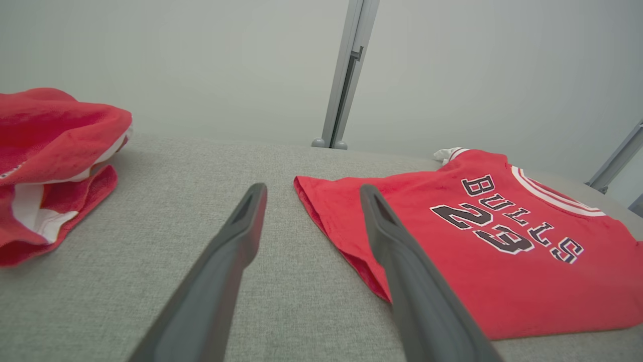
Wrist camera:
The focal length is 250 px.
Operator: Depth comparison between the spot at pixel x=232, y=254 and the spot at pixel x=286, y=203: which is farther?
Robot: spot at pixel x=286, y=203
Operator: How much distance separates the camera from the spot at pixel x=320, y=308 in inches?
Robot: 7.4
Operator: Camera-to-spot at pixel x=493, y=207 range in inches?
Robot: 13.3
